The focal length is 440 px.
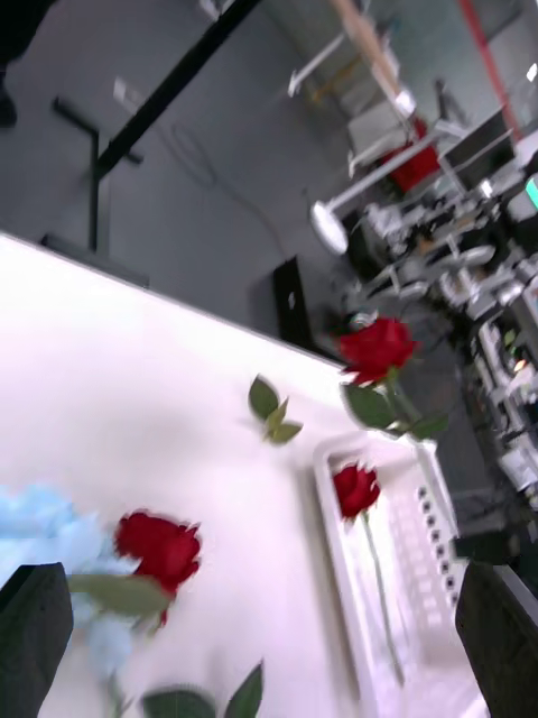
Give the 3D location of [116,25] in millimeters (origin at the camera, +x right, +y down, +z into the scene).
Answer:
(-822, -1826, 2373)

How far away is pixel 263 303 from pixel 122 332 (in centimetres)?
186.7

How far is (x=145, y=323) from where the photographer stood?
54.5 cm

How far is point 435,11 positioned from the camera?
16.009ft

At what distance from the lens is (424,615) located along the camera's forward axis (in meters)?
0.736

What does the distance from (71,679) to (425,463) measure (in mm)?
650

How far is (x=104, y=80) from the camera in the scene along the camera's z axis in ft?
6.781

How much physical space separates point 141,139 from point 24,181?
0.837 m

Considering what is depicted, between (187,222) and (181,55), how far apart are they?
1.533 meters

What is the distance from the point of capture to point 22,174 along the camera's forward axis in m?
1.470

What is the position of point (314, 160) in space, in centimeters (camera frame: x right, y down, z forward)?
(45.7, -190.2, 419.7)

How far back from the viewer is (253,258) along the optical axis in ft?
8.171

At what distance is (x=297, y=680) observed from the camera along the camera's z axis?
49.6 centimetres

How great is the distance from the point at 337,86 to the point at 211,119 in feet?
9.732

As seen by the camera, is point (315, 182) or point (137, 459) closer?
point (137, 459)

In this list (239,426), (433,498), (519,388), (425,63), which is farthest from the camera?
(425,63)

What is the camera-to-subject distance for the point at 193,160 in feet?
7.970

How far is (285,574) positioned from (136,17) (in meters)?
3.197

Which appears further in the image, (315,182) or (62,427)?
(315,182)

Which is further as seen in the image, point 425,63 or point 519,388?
point 425,63

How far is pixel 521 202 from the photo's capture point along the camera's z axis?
1942 millimetres

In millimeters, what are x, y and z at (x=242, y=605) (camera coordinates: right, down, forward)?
(-26, 271, 480)

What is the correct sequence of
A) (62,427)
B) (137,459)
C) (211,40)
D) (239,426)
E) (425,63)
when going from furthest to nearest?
(425,63) > (211,40) > (239,426) > (137,459) > (62,427)
